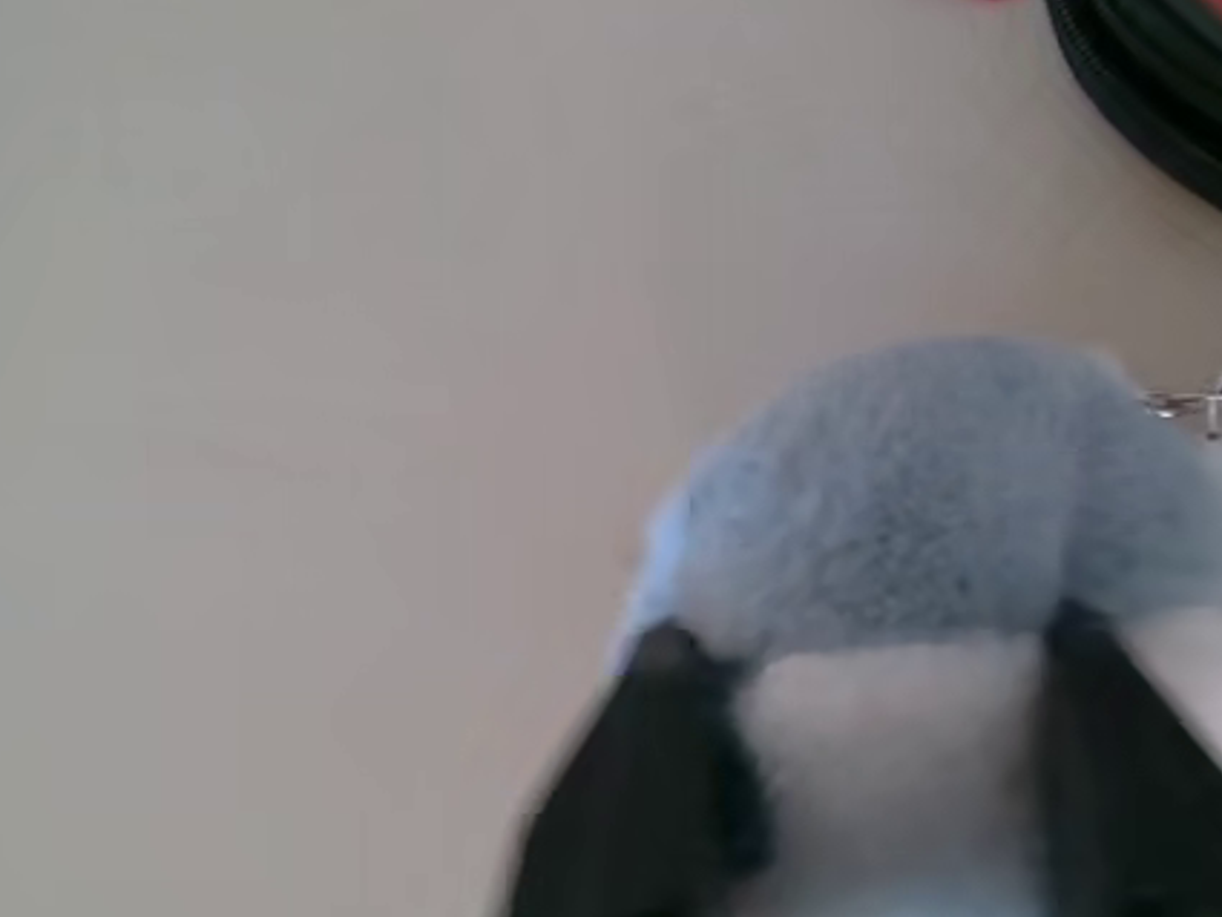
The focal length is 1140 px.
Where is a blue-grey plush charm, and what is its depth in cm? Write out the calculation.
Position in the image: (881, 541)
Edge pixels: (864, 358), (1037, 912)
Apparent span = √((1037 - 864)² + (912 - 358)²) = 580 px
Physical span ≈ 6.0 cm
Distance from the camera = focal length × physical span / apparent span = 1140 × 6.0 / 580 = 11.8 cm
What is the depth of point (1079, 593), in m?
0.114
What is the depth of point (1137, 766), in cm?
9.1
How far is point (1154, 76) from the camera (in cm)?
17.8
